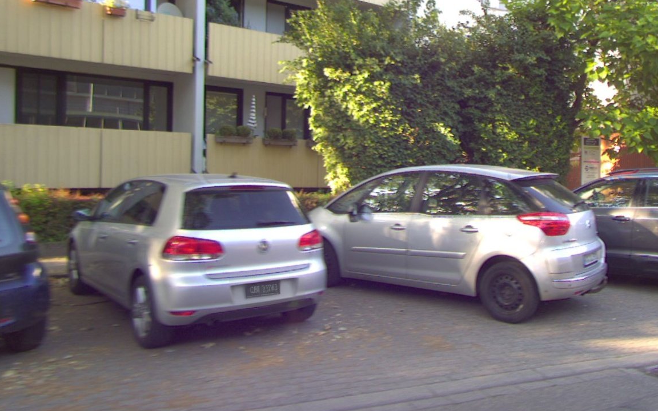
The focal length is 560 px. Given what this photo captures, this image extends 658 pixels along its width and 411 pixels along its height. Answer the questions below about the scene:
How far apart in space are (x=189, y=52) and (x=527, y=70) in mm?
8292

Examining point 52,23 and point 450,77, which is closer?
point 450,77

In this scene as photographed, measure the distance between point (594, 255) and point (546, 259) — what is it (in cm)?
112

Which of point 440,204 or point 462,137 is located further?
point 462,137

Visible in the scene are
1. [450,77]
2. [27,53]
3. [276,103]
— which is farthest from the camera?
[276,103]

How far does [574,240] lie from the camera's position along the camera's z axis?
19.3 feet

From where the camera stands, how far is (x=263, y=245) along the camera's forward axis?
5.17m

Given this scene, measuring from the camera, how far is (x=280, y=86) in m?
17.6

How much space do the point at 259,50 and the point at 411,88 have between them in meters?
5.38

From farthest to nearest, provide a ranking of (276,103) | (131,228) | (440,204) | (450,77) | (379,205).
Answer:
(276,103) > (450,77) > (379,205) > (440,204) > (131,228)

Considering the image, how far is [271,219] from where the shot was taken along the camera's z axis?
5213mm

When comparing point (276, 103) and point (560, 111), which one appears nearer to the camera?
point (560, 111)

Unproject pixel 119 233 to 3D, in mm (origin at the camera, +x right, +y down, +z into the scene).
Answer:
(-1964, 244, 5572)

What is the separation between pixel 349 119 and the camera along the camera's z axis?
11.3 metres

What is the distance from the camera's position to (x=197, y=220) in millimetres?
4897

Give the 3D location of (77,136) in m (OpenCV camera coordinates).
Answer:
(-5.58, -1.50, 13.13)

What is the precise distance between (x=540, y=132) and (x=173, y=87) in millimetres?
9764

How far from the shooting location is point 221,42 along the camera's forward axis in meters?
14.7

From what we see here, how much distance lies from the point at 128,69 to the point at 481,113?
367 inches

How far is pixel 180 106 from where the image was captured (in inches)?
597

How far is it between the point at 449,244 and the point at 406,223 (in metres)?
0.59

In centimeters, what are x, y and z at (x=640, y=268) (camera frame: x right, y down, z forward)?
(491, 96, 852)

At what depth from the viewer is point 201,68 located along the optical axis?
16.2m
